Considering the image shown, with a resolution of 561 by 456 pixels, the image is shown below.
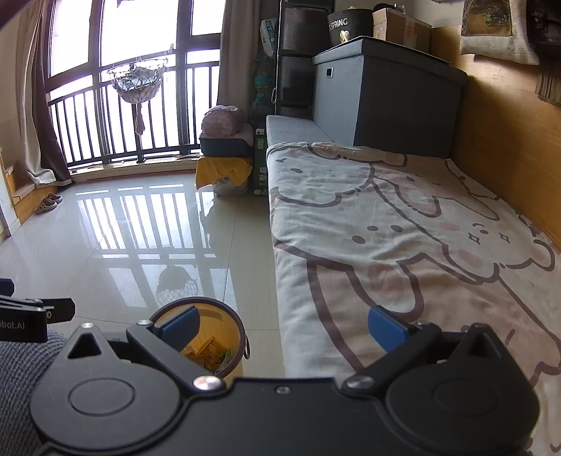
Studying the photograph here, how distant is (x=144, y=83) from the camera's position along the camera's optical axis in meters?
1.139

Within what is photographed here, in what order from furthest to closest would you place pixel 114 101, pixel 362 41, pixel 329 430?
pixel 114 101
pixel 362 41
pixel 329 430

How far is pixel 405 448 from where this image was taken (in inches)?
1.34

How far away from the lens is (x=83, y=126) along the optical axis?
5.634ft

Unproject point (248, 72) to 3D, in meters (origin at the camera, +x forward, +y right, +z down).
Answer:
(1.551, -0.269, -1.213)

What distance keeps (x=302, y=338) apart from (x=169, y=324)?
0.153 meters

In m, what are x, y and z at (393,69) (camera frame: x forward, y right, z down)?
(0.551, 0.292, -0.474)

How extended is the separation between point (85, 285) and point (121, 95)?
1.075 metres

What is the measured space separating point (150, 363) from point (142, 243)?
1.355 m

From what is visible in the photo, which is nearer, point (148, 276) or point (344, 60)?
point (344, 60)

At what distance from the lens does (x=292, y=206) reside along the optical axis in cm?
41.9

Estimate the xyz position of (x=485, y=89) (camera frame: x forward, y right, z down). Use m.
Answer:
(0.490, 0.579, -0.449)

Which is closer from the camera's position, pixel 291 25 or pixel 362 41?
pixel 362 41

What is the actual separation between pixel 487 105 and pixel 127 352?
882mm

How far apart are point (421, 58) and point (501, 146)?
0.327 meters

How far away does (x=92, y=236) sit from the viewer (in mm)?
1235

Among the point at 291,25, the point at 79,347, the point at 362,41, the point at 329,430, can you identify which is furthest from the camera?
the point at 291,25

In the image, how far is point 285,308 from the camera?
0.860 ft

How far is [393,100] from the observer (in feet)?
1.993

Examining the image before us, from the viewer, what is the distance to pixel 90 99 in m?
1.585

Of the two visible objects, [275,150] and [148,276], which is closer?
[275,150]

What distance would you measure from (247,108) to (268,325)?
149.6cm

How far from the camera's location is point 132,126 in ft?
5.978
